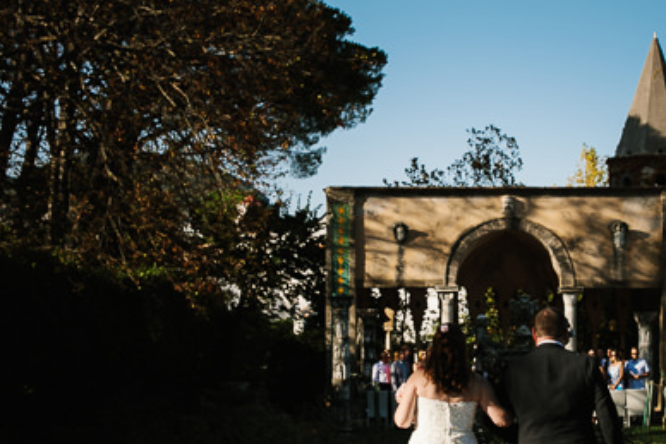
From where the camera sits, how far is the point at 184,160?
16.5m

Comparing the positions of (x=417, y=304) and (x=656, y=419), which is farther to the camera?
(x=417, y=304)

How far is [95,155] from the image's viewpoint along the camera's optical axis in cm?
1649

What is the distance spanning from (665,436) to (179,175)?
9052 mm

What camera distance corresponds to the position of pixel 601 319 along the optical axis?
97.5ft

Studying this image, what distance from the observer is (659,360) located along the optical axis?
2598 cm

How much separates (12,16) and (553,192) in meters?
14.7

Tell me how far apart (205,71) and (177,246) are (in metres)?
2.38

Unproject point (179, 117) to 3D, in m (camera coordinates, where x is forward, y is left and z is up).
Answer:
(15.79, 1.83, 1.26)

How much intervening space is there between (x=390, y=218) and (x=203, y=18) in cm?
953

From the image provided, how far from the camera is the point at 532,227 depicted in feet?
85.7

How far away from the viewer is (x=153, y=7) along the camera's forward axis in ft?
49.9

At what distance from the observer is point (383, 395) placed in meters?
21.8

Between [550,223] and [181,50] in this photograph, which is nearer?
[181,50]

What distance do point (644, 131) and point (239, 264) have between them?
117ft

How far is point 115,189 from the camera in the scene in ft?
55.4

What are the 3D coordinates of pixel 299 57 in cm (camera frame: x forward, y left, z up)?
(1848, 47, 234)

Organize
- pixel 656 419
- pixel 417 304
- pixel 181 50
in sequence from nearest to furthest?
pixel 181 50, pixel 656 419, pixel 417 304

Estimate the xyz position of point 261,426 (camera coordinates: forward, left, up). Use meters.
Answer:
(18.64, 1.00, -2.91)

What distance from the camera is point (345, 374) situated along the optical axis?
2323 cm

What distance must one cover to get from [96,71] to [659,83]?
4071cm

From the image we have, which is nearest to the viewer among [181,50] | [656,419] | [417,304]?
[181,50]

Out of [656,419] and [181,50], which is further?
[656,419]
